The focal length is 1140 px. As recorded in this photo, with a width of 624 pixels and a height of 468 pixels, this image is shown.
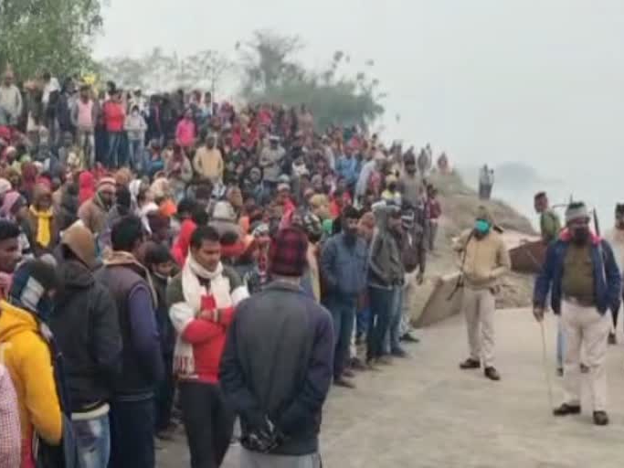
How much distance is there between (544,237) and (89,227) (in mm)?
7227

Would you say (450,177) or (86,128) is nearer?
(86,128)

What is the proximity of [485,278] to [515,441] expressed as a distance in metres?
2.56

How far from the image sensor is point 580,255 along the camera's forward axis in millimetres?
9895

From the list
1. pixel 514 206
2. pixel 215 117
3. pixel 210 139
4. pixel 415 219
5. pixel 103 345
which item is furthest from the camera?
pixel 514 206

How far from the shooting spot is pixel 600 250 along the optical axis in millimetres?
9905

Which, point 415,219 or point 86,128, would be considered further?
point 86,128

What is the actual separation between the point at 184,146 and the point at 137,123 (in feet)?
4.12

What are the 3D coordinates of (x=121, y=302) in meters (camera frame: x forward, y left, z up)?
(6.02, 1.01, -0.36)

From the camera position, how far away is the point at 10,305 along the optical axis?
474 cm

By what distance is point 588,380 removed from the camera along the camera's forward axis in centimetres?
1010

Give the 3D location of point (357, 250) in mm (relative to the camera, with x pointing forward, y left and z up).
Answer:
(10998, -440, -163)

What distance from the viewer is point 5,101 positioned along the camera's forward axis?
741 inches

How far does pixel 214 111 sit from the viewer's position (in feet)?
78.6

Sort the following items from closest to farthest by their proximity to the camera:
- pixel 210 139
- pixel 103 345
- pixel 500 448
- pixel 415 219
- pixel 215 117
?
pixel 103 345
pixel 500 448
pixel 415 219
pixel 210 139
pixel 215 117

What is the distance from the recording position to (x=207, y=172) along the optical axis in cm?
1792

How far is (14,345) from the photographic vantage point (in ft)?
15.0

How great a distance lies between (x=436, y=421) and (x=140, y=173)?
1052 cm

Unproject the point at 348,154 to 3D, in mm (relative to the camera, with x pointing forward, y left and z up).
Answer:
(24605, -787, 1722)

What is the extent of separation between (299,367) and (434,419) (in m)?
5.36

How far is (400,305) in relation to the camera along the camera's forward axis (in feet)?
41.0

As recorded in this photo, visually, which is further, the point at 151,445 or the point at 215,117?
the point at 215,117

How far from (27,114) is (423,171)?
16323mm
